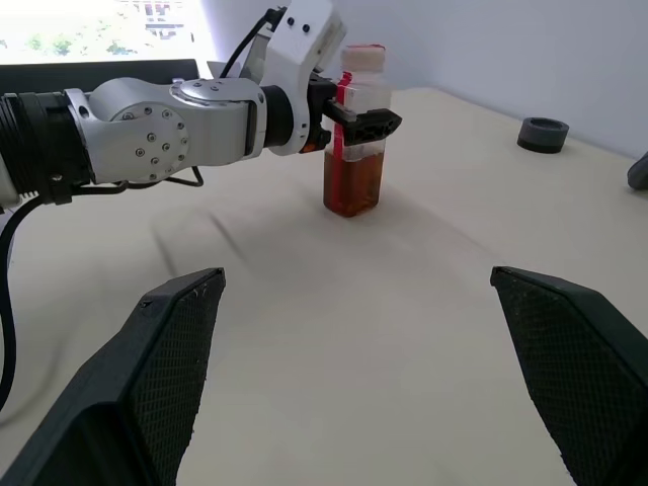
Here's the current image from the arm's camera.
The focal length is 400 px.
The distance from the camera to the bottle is 37.0 centimeters.
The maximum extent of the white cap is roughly 3.8 centimeters.
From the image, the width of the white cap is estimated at 2.0 centimeters.
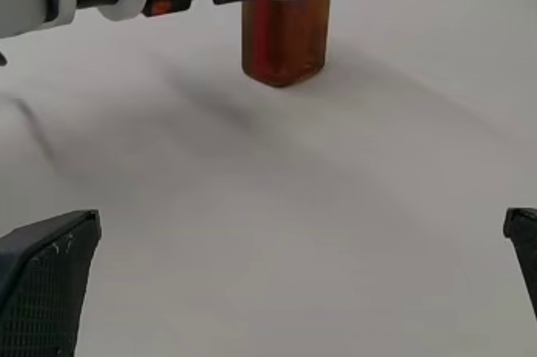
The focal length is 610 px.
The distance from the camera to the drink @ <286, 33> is 39.3 centimeters.
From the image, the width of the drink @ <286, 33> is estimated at 5.7 centimeters.
